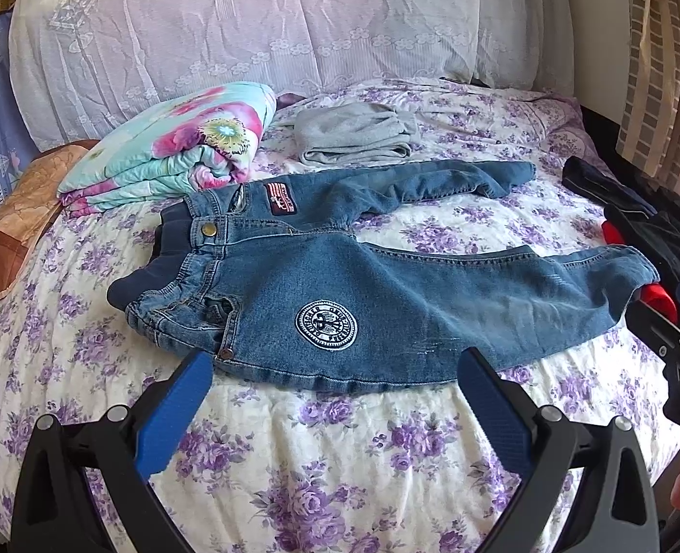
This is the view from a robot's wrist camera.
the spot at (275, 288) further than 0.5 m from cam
no

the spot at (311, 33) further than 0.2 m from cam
yes

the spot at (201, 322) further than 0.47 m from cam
no

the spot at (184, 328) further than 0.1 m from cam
yes

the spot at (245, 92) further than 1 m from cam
no

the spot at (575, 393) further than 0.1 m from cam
yes

